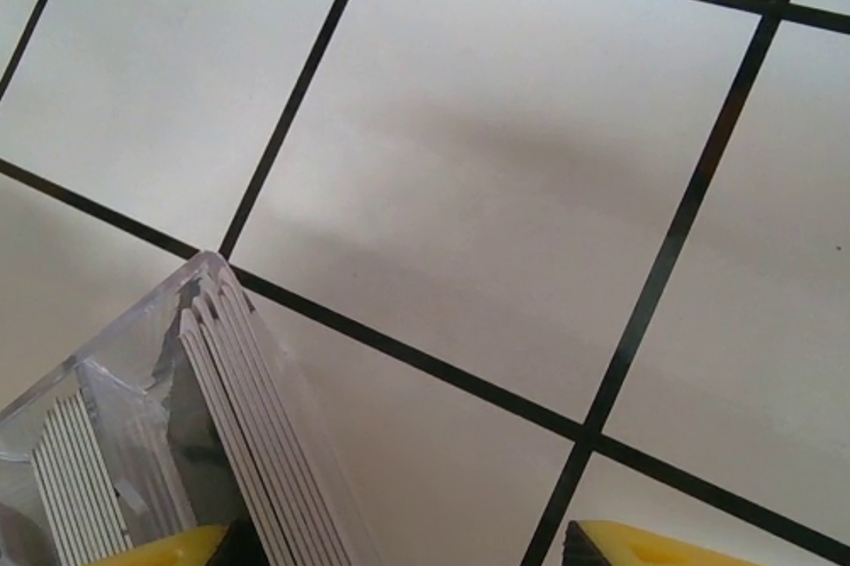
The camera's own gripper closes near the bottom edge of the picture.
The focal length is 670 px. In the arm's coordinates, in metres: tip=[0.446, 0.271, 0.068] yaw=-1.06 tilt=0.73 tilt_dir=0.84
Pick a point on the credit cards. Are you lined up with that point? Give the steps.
Credit cards: at (282, 477)
Going straight down, the gripper lands at: (476, 526)
Offset right in the picture ≈ -0.015 m
Offset up in the picture ≈ 0.012 m
Picture right, in the arm's axes = (cos(yaw), sin(yaw)) = (cos(-1.06), sin(-1.06)) = (0.489, -0.872)
Picture up, in the arm's axes = (-sin(yaw), cos(yaw)) = (0.872, 0.489)
Move = offset right · picture right + offset up · picture up = -0.015 · (0.489, -0.872) + 0.012 · (0.872, 0.489) = (0.003, 0.019) m
Target = tip + move = (0.446, 0.271) + (0.003, 0.019) = (0.449, 0.290) m
Length of the move = √(0.003² + 0.019²) = 0.019 m
Lined up (within 0.02 m)? 0.019 < 0.02, so yes
